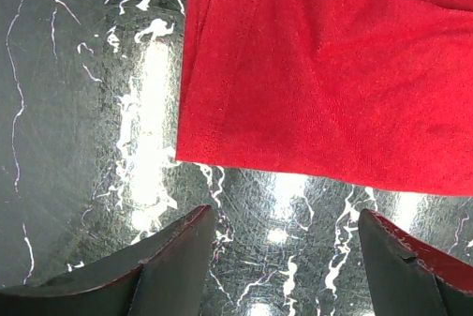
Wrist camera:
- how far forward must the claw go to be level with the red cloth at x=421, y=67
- That'd be 0.122 m.
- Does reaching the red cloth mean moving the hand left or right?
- Right, no doubt.
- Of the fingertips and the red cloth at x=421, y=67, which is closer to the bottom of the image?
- The fingertips are closer to the bottom edge than the red cloth at x=421, y=67.
